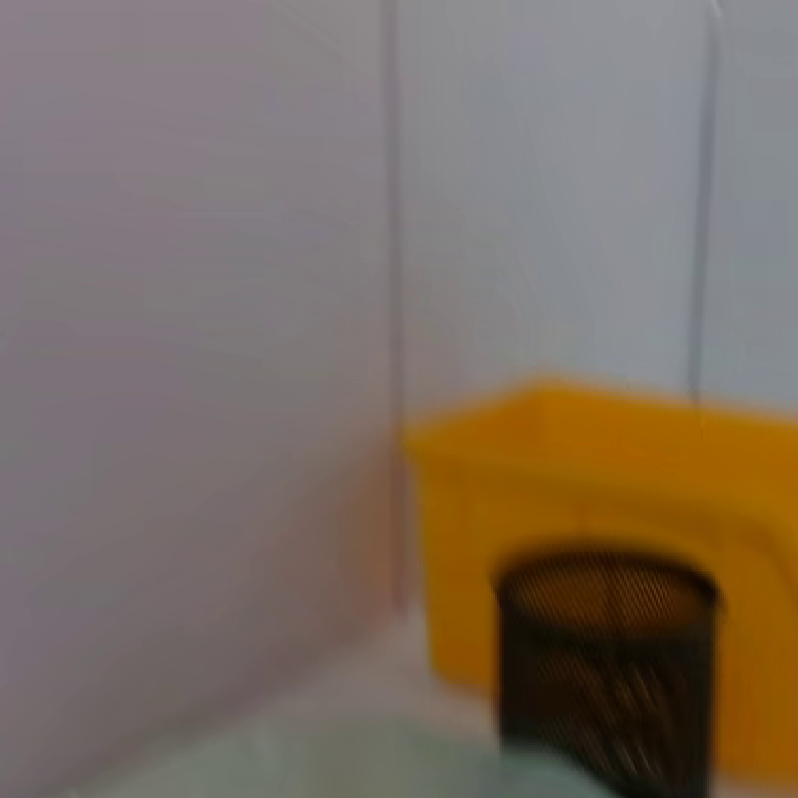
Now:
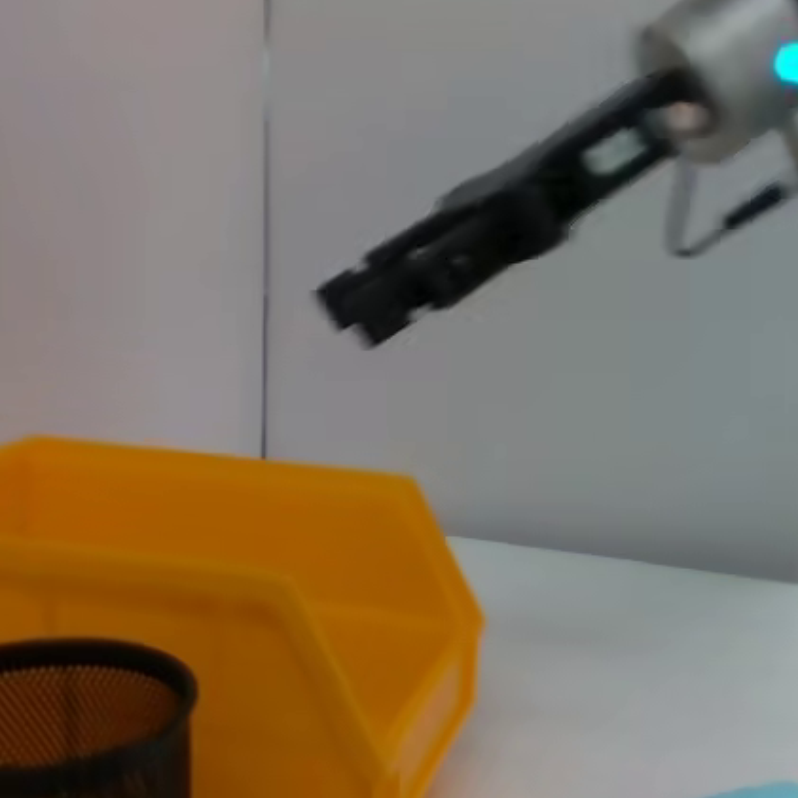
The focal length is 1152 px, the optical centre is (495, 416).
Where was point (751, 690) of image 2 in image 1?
out of view
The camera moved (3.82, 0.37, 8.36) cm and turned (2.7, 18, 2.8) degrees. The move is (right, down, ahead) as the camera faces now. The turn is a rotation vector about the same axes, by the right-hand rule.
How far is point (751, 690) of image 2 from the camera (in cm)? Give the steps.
Same point in image 1: out of view, so can't triangulate
Depth by eye ~ 59.4 cm
